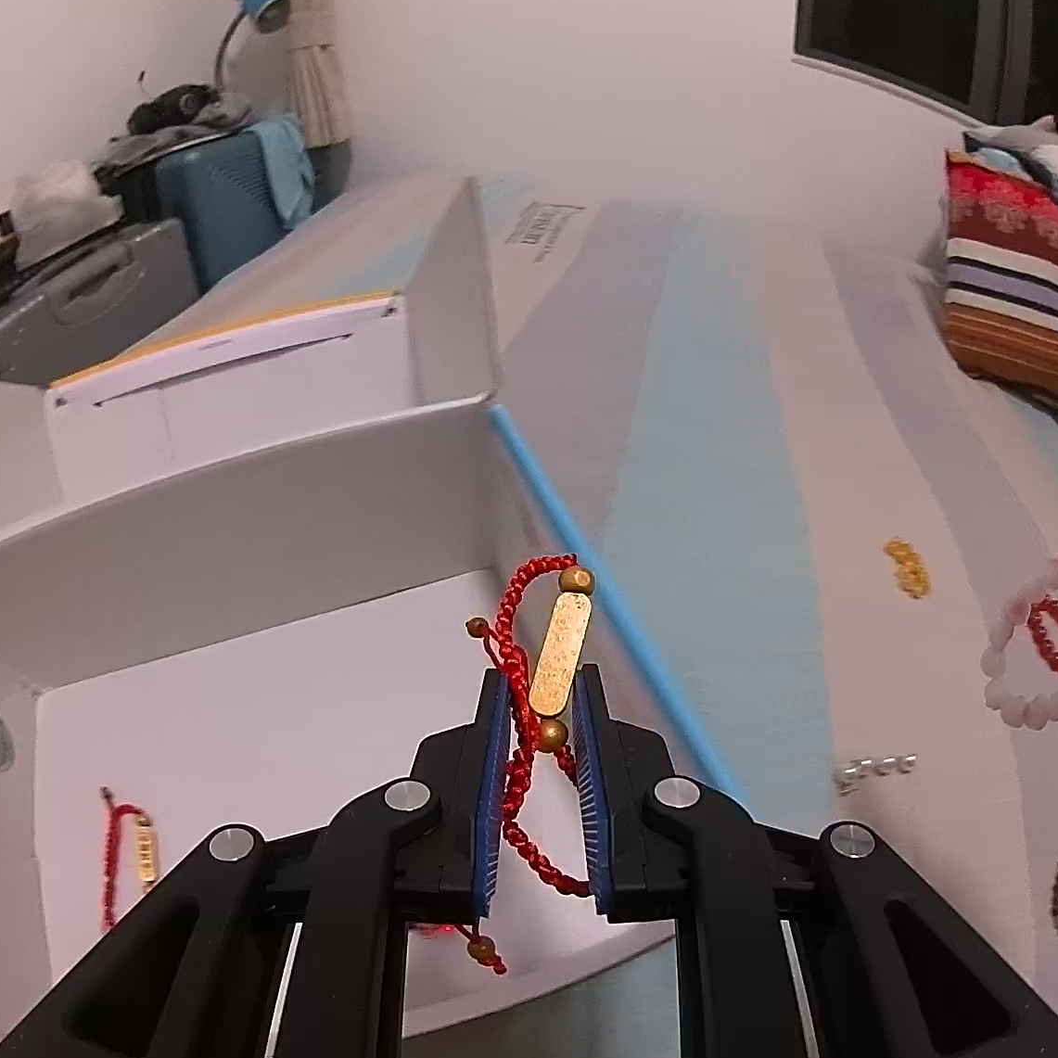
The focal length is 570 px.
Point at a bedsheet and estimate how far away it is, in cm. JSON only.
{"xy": [745, 406], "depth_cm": 52.4}
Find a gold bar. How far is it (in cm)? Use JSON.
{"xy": [554, 670], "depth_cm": 12.1}
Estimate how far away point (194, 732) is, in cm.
26.0
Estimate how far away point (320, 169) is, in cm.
103.9
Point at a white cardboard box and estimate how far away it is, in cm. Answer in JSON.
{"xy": [205, 569], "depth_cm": 26.0}
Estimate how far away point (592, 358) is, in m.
0.577
